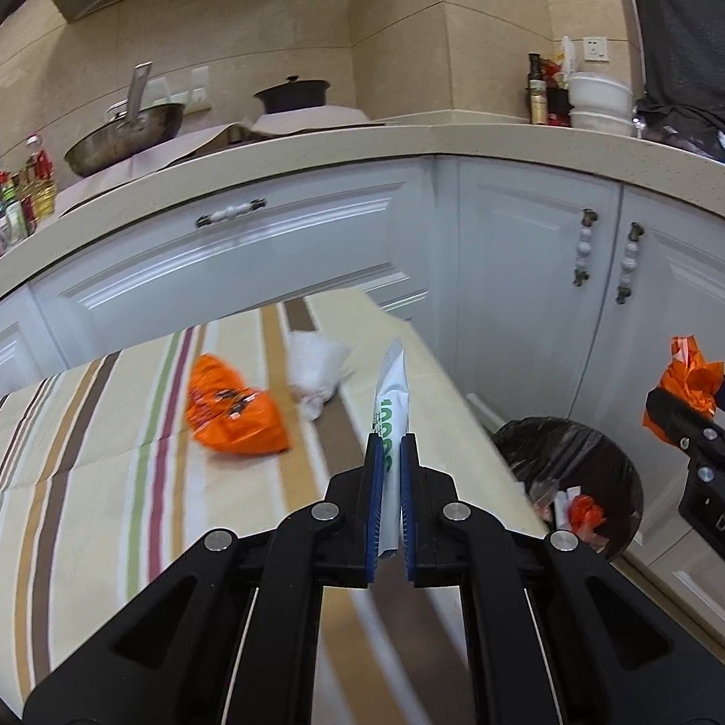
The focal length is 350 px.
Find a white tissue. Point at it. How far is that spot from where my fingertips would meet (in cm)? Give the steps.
Where the fingertips would meet: pixel (392, 450), depth ~ 13.1 cm
White tissue: pixel (315, 358), depth ~ 26.1 cm
Ahead = object depth - fingertip depth = 26.1 - 13.1 = 13.0 cm
Right of the fingertips ~ -5.9 cm
Down from the fingertips ~ -3.6 cm
Total distance = sqrt(ahead**2 + right**2 + down**2) = sqrt(13.0**2 + (-5.9)**2 + (-3.6)**2) = 14.7 cm
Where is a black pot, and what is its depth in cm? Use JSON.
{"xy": [297, 94], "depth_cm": 61.0}
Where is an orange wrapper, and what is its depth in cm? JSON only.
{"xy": [687, 386], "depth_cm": 12.1}
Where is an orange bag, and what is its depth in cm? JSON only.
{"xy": [232, 416], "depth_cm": 21.8}
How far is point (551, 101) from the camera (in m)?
0.634
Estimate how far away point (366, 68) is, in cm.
81.2
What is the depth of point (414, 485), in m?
0.089
